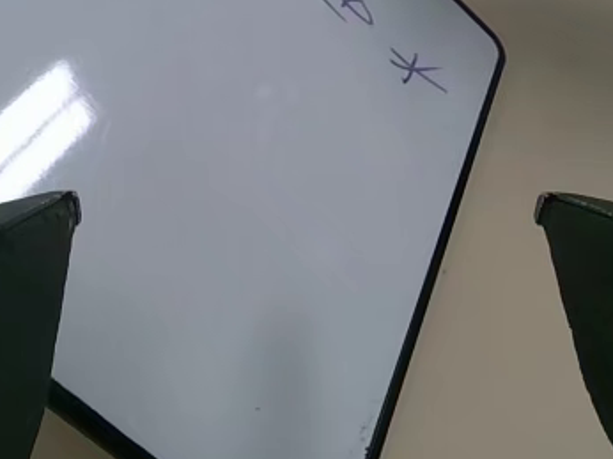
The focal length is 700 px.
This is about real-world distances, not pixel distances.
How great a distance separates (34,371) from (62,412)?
0.101 metres

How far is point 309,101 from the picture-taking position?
0.872 feet

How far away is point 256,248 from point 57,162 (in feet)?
0.225

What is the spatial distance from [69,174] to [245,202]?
0.060 meters

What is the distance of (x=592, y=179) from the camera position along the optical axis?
1.030ft

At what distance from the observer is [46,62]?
0.201 metres

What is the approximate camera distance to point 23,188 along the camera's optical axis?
18.4 centimetres

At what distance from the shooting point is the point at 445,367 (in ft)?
0.836

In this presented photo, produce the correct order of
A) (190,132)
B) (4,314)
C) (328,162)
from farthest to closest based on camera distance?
(328,162) → (190,132) → (4,314)

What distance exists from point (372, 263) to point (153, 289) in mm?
88

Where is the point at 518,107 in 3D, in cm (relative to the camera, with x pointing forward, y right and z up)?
(34.8, 10.4, 6.1)

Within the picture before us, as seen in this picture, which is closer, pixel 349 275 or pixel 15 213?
pixel 15 213

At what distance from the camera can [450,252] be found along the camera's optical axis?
289 mm

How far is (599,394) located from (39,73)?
0.171 meters

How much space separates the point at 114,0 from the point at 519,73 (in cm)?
22.5

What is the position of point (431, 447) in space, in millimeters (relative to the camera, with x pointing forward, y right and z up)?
(236, 40, -70)

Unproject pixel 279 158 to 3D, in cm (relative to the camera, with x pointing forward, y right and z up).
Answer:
(24.7, -1.0, 2.5)

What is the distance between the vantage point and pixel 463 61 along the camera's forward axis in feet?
1.123

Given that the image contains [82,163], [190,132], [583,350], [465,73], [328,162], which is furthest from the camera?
[465,73]

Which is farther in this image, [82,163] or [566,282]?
[82,163]

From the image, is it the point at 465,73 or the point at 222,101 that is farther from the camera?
the point at 465,73

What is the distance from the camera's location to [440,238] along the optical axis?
283mm

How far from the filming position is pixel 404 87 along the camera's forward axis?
1.002 ft
